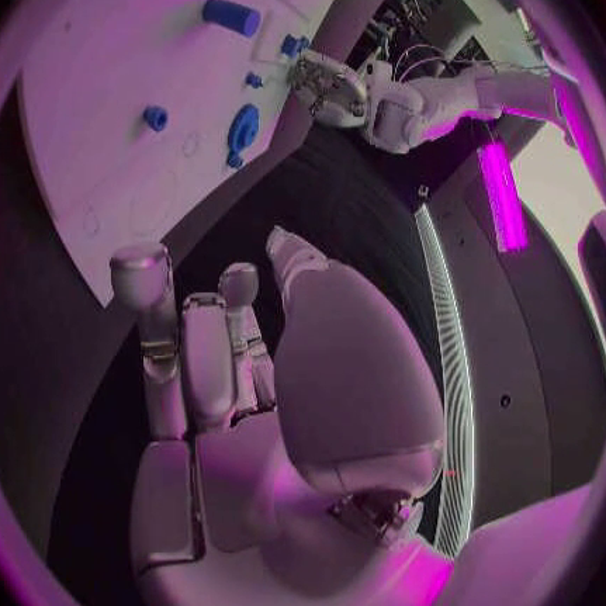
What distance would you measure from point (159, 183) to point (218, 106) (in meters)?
0.09

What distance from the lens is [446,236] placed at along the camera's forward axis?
1.94m

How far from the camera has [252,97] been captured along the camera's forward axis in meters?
0.19

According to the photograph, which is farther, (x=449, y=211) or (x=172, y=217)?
(x=449, y=211)

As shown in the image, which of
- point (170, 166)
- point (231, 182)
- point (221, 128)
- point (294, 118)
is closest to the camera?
point (170, 166)

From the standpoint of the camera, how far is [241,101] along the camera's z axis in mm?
179

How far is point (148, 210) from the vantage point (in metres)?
0.14

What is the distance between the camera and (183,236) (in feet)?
0.85

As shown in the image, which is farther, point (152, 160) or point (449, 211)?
point (449, 211)

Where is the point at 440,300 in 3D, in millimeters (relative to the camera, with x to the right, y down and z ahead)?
(1258, -17, 1471)

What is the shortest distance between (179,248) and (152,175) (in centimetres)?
15.5

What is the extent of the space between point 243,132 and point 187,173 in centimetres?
9.3

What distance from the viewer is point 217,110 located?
0.15m

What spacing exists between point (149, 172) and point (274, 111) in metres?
0.27

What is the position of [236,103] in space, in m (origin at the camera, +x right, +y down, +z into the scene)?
(-0.078, -0.197, 0.173)

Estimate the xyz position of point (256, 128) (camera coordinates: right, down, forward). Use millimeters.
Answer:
(-66, -207, 228)

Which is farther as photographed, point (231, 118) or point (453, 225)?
point (453, 225)

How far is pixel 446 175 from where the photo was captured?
2076mm

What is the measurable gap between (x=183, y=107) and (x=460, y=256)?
7.803 ft

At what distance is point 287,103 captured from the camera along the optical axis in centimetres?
31.2

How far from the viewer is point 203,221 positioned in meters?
0.30

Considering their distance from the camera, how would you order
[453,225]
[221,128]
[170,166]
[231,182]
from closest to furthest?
1. [170,166]
2. [221,128]
3. [231,182]
4. [453,225]

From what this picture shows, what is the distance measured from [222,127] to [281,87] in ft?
0.50
